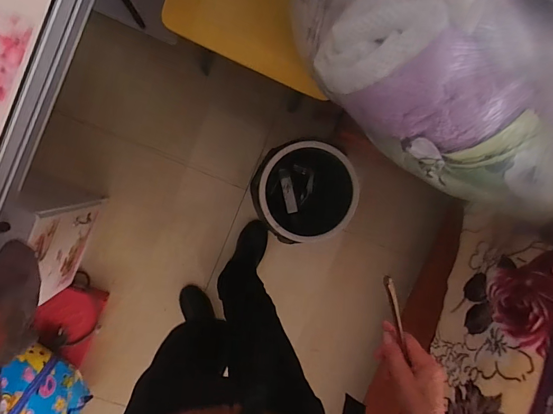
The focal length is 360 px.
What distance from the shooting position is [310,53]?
56.2 centimetres

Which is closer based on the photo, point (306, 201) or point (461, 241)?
point (461, 241)

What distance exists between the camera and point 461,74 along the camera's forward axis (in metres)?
0.389

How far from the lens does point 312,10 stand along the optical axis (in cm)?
53.8

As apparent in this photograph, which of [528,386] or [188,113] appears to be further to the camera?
[188,113]

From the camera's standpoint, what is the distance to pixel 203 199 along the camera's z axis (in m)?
1.259

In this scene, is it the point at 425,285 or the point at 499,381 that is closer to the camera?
the point at 499,381

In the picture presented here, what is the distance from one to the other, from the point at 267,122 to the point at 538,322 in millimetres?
854

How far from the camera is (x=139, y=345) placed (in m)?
1.158

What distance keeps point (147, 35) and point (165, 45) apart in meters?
0.053

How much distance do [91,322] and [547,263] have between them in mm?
1105

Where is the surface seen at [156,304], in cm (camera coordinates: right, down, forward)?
(-40.7, 33.4, 121.0)

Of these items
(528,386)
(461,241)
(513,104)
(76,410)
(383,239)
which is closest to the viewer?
(513,104)

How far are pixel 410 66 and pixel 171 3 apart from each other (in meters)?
0.513

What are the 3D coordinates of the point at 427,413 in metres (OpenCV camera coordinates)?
(0.162, 0.222, 0.382)

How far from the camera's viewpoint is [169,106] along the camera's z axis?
1.138 meters

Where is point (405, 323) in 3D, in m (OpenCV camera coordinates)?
(0.390, 0.353, 1.078)

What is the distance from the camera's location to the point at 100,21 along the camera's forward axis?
100.2cm

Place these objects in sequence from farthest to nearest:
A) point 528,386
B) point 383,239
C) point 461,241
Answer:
point 383,239
point 461,241
point 528,386

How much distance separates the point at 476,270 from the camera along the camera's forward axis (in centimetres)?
81.4

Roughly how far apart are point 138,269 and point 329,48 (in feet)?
3.310

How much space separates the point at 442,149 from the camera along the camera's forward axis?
1.508 ft

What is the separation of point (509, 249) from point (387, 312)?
28.25 inches
